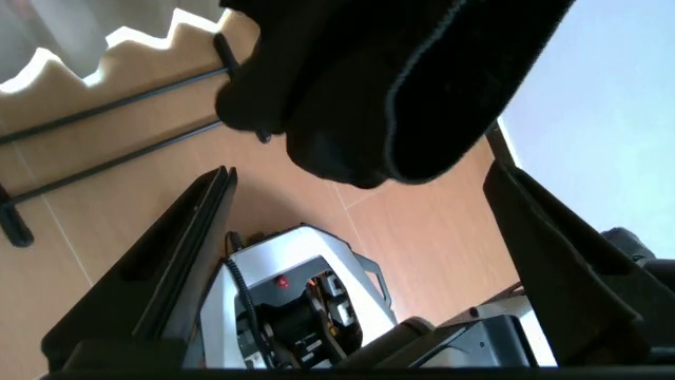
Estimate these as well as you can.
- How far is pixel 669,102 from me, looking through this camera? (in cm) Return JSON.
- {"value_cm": 107.9}
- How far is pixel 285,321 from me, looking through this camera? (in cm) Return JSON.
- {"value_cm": 100.5}
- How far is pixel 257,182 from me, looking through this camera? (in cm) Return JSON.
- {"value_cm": 121.6}
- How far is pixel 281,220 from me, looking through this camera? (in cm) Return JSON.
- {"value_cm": 123.7}
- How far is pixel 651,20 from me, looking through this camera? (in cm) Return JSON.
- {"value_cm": 100.2}
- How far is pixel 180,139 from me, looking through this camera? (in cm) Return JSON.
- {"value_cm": 112.2}
